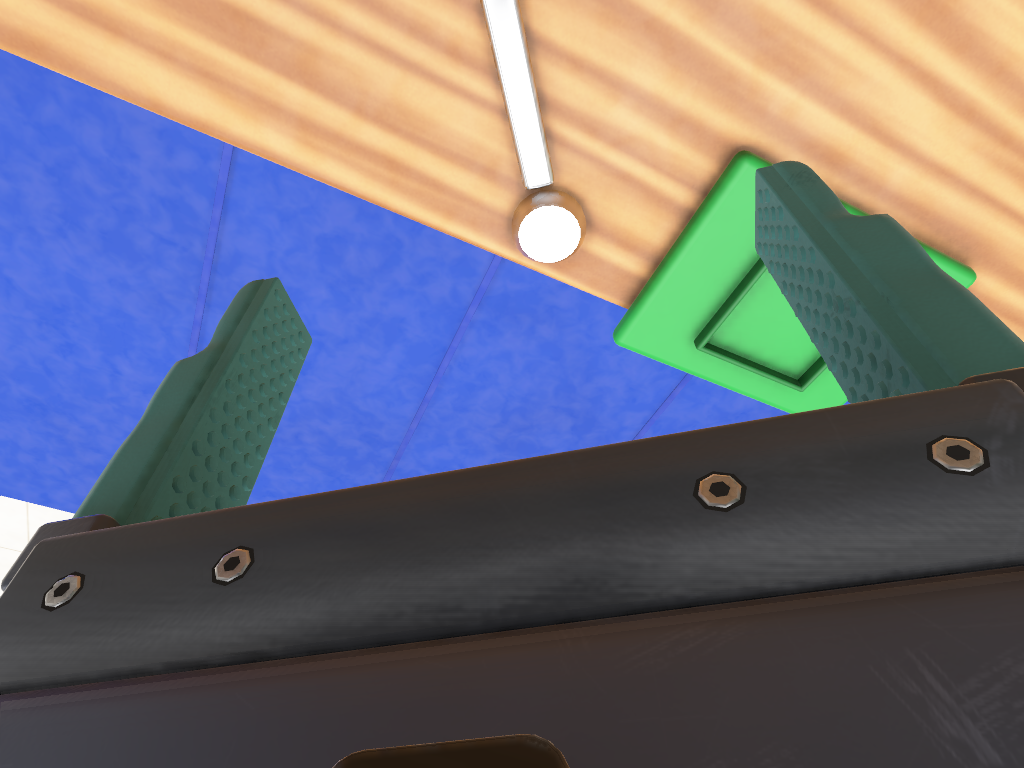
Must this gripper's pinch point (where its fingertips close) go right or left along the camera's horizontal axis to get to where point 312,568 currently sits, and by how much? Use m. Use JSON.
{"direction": "left", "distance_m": 0.020}

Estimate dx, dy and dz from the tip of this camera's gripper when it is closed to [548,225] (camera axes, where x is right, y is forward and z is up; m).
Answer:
(0.021, 0.213, 0.062)

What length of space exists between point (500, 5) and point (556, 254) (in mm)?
131

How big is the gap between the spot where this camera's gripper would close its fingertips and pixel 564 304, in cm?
113.7

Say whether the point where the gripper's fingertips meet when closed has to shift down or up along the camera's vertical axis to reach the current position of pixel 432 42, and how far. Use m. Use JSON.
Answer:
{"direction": "up", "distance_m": 0.141}

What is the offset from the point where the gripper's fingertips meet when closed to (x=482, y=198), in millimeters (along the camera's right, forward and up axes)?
(-17, 216, 79)

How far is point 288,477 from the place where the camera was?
1605mm

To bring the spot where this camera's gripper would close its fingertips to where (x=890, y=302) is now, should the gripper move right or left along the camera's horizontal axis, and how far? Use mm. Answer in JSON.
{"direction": "right", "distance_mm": 55}

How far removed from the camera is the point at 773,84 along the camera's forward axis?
0.327m

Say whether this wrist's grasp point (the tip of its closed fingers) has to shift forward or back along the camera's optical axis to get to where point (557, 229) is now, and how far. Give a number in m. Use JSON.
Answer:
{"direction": "forward", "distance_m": 0.214}

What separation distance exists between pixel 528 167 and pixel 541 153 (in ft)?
0.034

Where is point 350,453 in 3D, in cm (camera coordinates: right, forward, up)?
(-39.6, 155.0, -17.0)

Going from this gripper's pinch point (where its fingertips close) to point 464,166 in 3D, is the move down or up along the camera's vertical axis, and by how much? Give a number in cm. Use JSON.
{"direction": "up", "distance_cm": 9.3}

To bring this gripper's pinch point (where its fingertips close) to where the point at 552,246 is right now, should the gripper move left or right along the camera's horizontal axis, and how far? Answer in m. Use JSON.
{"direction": "right", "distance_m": 0.024}

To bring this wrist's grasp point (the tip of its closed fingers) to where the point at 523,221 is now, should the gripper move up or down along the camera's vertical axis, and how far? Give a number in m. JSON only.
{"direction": "up", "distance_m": 0.064}

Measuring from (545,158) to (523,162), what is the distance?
0.012m

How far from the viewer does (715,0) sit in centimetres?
30.3

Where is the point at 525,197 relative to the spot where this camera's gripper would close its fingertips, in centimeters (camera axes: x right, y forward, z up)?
(0.8, 21.6, 7.9)

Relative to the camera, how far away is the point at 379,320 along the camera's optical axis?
1299 millimetres

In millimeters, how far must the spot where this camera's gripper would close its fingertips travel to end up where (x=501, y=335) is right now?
1176
